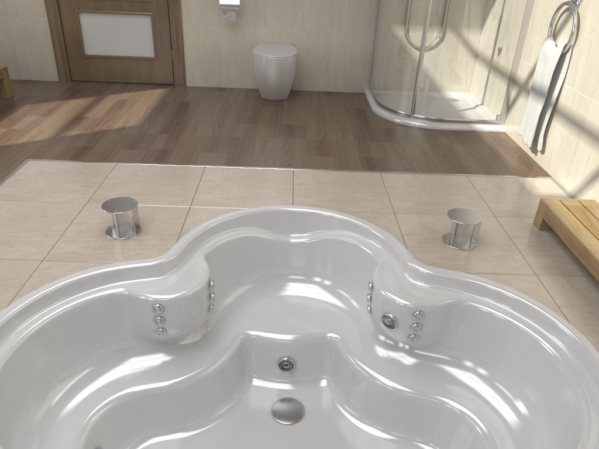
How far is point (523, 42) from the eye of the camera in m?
3.43

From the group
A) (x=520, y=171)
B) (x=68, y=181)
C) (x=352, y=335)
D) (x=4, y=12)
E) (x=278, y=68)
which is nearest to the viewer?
(x=352, y=335)

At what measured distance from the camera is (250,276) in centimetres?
256

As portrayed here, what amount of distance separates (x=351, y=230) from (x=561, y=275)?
35.8 inches

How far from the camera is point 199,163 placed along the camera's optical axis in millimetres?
2982

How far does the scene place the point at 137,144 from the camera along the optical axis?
10.5 feet

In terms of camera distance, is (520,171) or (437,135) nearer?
(520,171)

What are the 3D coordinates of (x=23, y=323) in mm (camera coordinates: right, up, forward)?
(-964, -344, 1809)

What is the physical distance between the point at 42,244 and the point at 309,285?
122 centimetres

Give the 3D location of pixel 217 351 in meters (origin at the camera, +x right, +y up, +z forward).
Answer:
(-0.35, -0.54, 2.22)

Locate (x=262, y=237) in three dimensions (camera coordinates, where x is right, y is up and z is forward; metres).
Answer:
(-0.18, -0.06, 2.49)

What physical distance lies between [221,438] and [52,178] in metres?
1.62

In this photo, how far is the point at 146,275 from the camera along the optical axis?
81.4 inches

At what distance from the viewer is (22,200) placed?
251 cm

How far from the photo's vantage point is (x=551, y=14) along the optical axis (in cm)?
309

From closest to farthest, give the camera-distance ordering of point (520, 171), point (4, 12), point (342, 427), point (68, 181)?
point (342, 427) → point (68, 181) → point (520, 171) → point (4, 12)

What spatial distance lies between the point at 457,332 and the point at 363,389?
457mm

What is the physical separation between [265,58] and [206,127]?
0.74 meters

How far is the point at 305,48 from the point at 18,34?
2334 millimetres

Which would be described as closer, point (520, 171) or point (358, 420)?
point (358, 420)

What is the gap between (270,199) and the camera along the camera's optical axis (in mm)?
2630

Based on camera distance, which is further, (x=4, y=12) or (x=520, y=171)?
(x=4, y=12)

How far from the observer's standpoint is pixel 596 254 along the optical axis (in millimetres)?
2019
